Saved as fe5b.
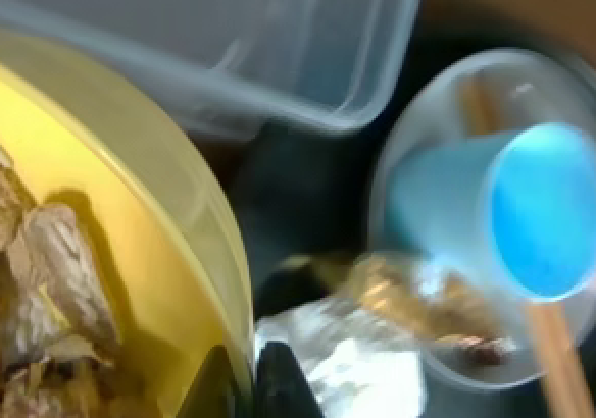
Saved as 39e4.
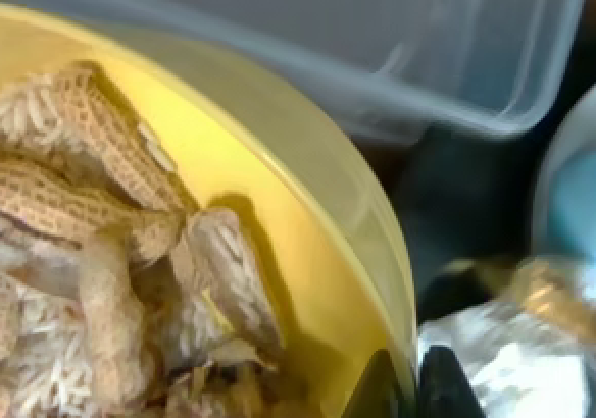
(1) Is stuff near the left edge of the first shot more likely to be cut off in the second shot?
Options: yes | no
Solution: no
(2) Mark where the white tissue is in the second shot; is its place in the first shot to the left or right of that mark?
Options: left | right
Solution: left
